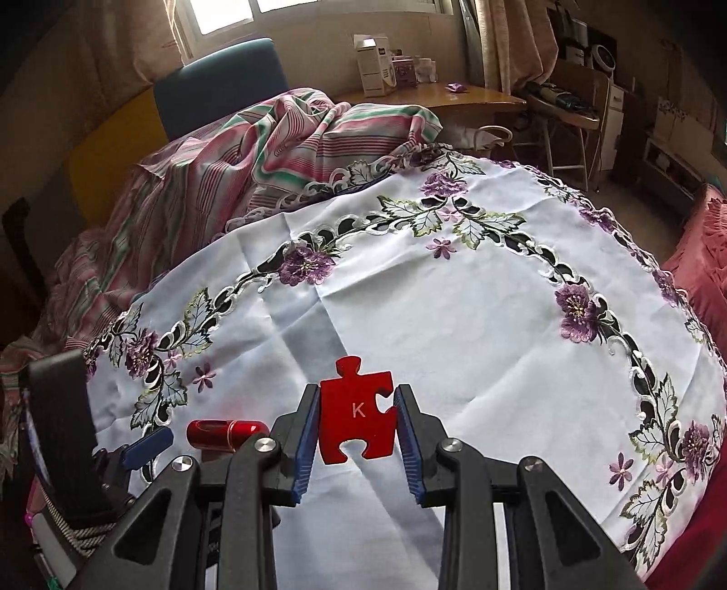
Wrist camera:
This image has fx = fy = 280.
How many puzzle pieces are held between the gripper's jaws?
There is one puzzle piece between the jaws.
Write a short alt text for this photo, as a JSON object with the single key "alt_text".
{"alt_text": "A gripper holds a red jigsaw-shaped item above a white cloth embroidered with purple flowers."}
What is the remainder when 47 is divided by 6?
The remainder is 5.
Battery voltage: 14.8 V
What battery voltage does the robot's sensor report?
The sensor reports a battery voltage of 14.8 V.
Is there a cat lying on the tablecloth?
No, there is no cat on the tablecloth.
Which of the point at (232, 383) and the wooden desk at (436, 97) is at the front, depth-wise?
The point at (232, 383).
How far from the camera would you say the red tube at (227, 435) is in centimetres?
It's about 17.3cm away.
Distance of the point at (311, 181) from the lens in centimetres?
Around 35.6cm.
Depth check: is the point at (421, 436) in front of the point at (591, 285) from the camera's point of view? Reply YES or NO.
YES
